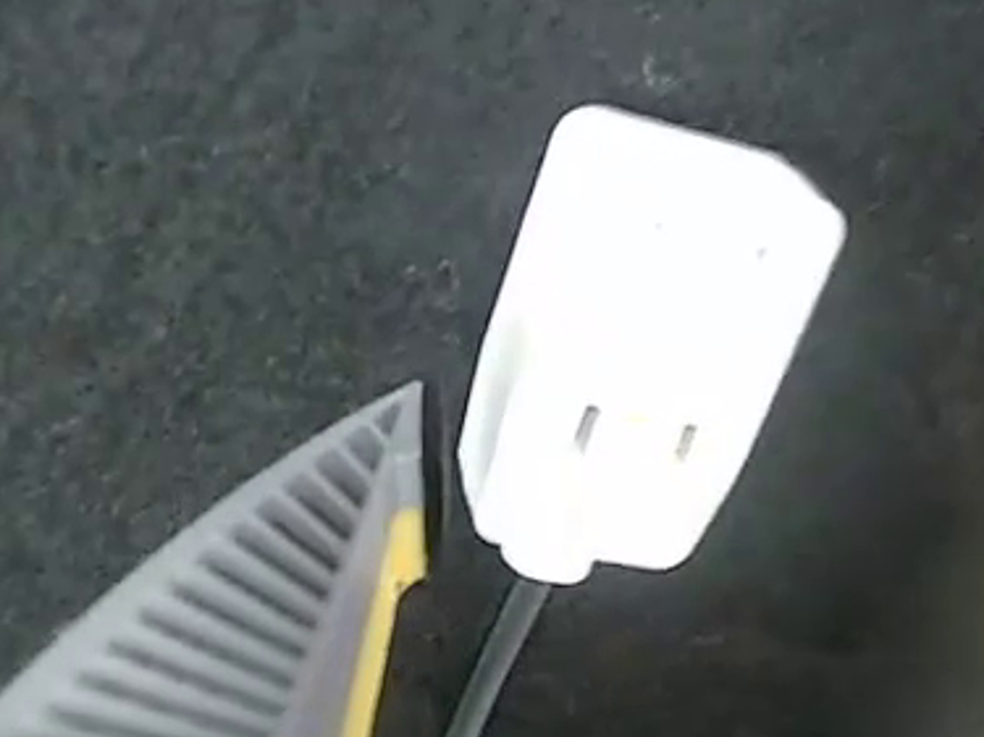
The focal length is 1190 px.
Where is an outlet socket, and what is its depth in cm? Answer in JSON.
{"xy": [649, 342], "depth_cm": 12.6}
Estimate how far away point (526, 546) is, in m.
0.14
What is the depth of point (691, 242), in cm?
12.4
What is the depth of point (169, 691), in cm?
8.7
